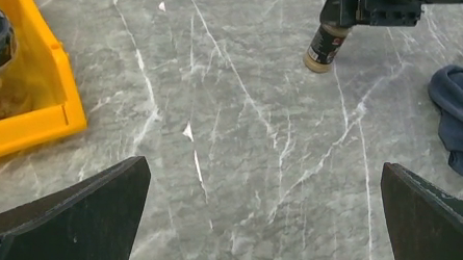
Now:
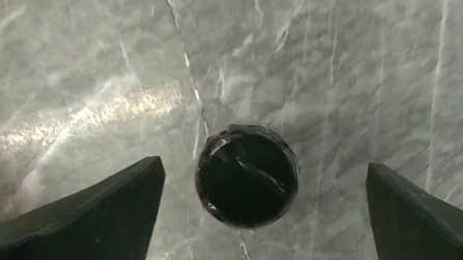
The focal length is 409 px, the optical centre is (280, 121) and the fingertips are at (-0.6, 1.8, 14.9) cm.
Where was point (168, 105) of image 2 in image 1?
[196, 252]
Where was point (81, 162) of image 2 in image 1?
out of view
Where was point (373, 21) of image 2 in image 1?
[327, 210]
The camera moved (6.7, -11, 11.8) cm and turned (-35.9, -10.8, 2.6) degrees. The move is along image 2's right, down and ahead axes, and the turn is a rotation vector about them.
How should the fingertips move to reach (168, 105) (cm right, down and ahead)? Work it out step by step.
Same point in image 1: (196, 252)
Lens distortion: small
Without the rotation = (196, 252) rotated by (35.9, 10.8, -2.6) degrees = (277, -12)
Disparity in y = -12 - 105 = -117 px
Pixels from centre = -12 - 121 = -133 px
Depth = (focal length * move down - pixels from centre * move ahead) / disparity = (409 * (-11) - (-133) * 11.8) / (-117) = (-4499 - (-1569.4)) / (-117) = -2929.6 / (-117) = 25.0 cm
Right of the camera = (x - centre x) * depth / focal length = (168 - 280) * 25.0 / 409 = -6.8 cm
Down from the camera = (y - centre y) * depth / focal length = (105 - 121) * 25.0 / 409 = -1.0 cm
Offset = (right, down, depth) - fingertips = (-6.8, -1.0, 25.0) - (-0.6, 1.8, 14.9) = (-6.2, -2.8, 10.1) cm
Would closing now pinch that exact spot? no
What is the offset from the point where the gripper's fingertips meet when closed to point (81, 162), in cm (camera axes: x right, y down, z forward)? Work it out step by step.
Same point in image 1: out of view, so can't triangulate
Estimated depth ~ 25.1 cm
Right of the camera = (x - centre x) * depth / focal length = (81 - 280) * 25.1 / 409 = -12.2 cm
Down from the camera = (y - centre y) * depth / focal length = (162 - 121) * 25.1 / 409 = 2.5 cm
Offset = (right, down, depth) - fingertips = (-12.2, 2.5, 25.1) - (-0.6, 1.8, 14.9) = (-11.6, 0.7, 10.2) cm
Would closing now pinch that exact spot? no
